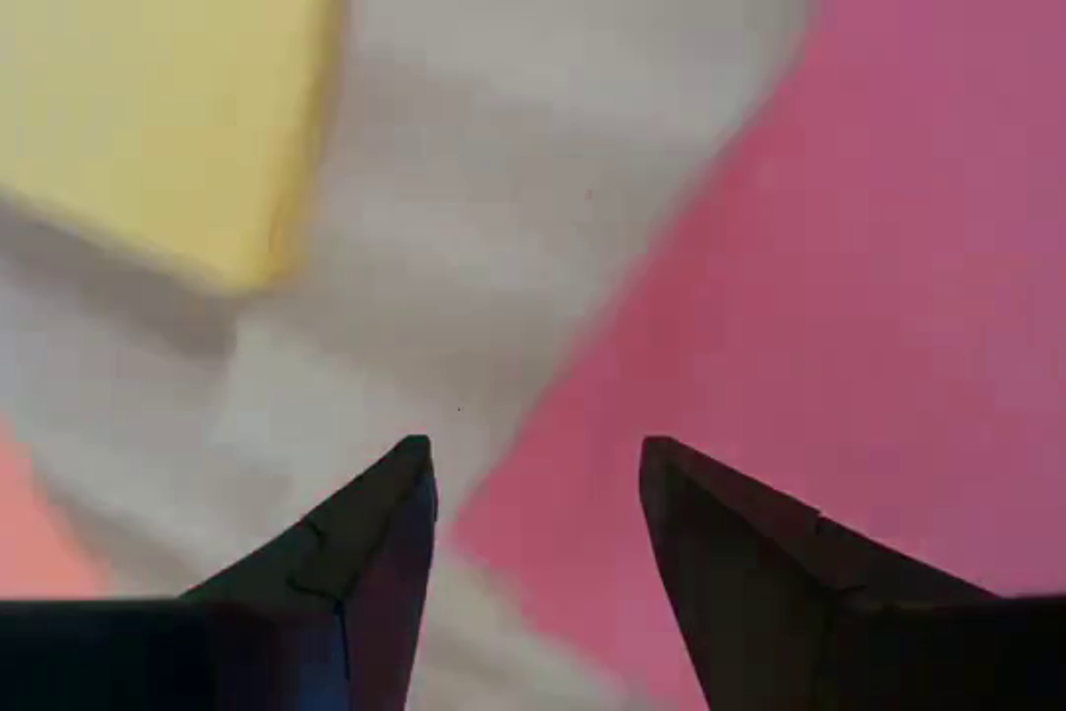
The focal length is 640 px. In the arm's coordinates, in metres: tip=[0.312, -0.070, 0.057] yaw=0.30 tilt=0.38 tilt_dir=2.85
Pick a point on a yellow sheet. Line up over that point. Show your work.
Yellow sheet: at (119, 109)
Spot straight below the gripper: (601, 398)
Gap right in the picture ≈ -0.143 m
Gap up in the picture ≈ 0.080 m
Picture right, in the arm's axes = (cos(yaw), sin(yaw)) = (cos(0.30), sin(0.30)) = (0.955, 0.296)
Picture up, in the arm's axes = (-sin(yaw), cos(yaw)) = (-0.296, 0.955)
Move = gap right * picture right + gap up * picture up = -0.143 * (0.955, 0.296) + 0.080 * (-0.296, 0.955) = (-0.160, 0.034) m
Goal = tip + move = (0.312, -0.070) + (-0.160, 0.034) = (0.152, -0.036) m
Distance to move = sqrt((-0.160)^2 + 0.034^2) = 0.164 m
Lined up to begin with (within 0.02 m)? 0.164 >= 0.02, so no
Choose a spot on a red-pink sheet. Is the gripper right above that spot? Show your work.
Red-pink sheet: at (859, 334)
Spot straight below the gripper: (601, 398)
Gap right in the picture ≈ 0.058 m
Gap up in the picture ≈ 0.020 m
Picture right, in the arm's axes = (cos(yaw), sin(yaw)) = (cos(0.30), sin(0.30)) = (0.955, 0.296)
Picture up, in the arm's axes = (-sin(yaw), cos(yaw)) = (-0.296, 0.955)
Move = gap right * picture right + gap up * picture up = 0.058 * (0.955, 0.296) + 0.020 * (-0.296, 0.955) = (0.049, 0.036) m
Goal = tip + move = (0.312, -0.070) + (0.049, 0.036) = (0.361, -0.034) m
Distance to move = sqrt(0.049^2 + 0.036^2) = 0.061 m
Lined up (within 0.02 m)? 0.061 >= 0.02, so no
